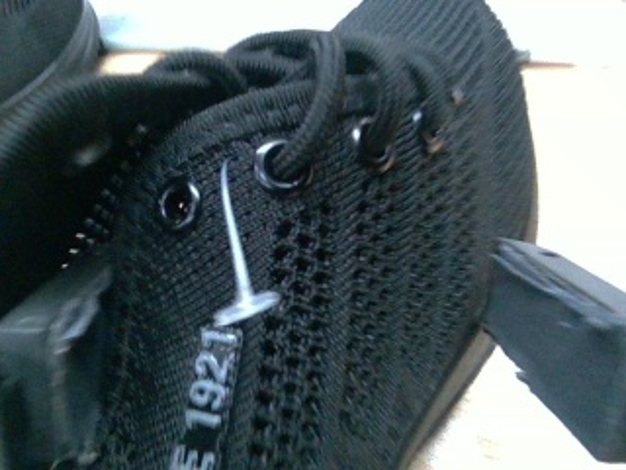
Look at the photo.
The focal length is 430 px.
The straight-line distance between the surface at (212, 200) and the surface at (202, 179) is 0.4 cm.
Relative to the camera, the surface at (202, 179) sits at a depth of 7.9 cm.
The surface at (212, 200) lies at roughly 7.9 cm from the camera.
